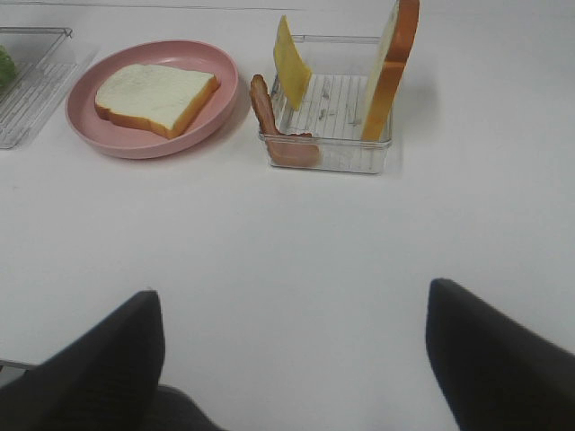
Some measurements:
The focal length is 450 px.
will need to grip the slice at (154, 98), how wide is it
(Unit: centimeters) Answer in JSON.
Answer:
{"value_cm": 12.7}
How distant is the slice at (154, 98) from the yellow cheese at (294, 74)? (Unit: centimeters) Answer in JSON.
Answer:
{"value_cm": 16.7}
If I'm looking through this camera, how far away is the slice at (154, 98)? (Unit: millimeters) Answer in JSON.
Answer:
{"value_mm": 531}
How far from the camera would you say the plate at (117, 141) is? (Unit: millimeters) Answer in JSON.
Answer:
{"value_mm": 516}
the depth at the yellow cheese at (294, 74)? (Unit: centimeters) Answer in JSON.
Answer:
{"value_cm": 54.1}
